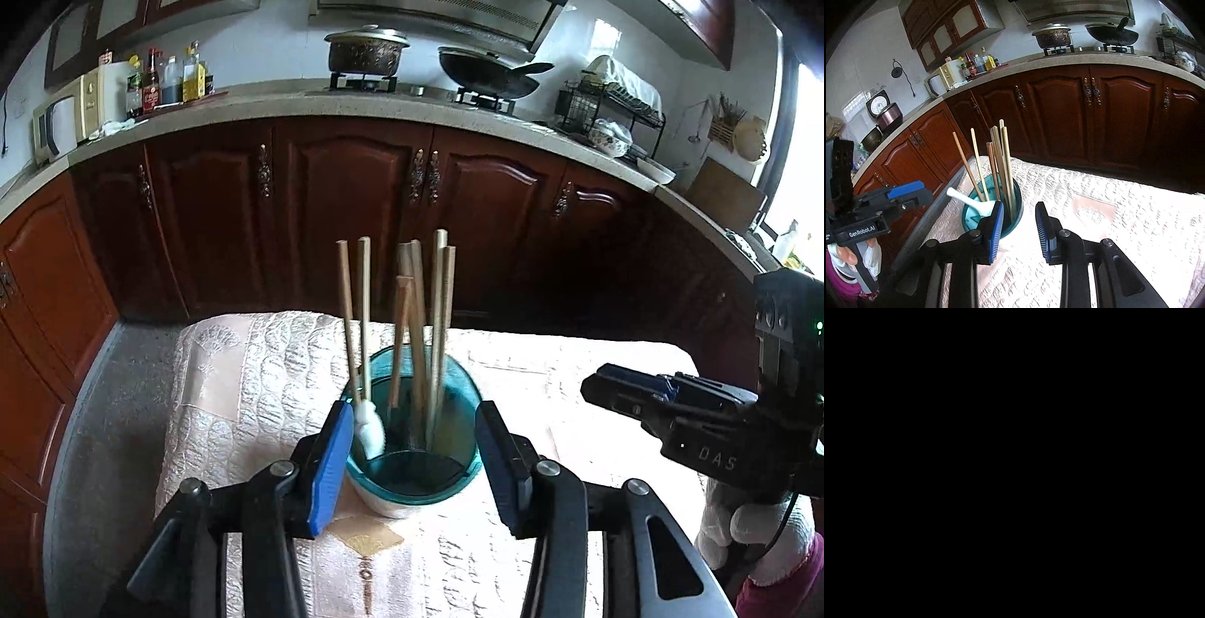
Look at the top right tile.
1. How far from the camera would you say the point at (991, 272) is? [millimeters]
248 mm
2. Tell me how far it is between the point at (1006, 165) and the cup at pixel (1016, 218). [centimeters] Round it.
8 cm
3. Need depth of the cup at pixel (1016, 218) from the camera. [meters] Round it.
0.21 m
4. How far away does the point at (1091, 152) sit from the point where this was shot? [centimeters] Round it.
84 cm
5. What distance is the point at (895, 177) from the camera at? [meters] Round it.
0.85 m
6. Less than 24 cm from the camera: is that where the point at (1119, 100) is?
no
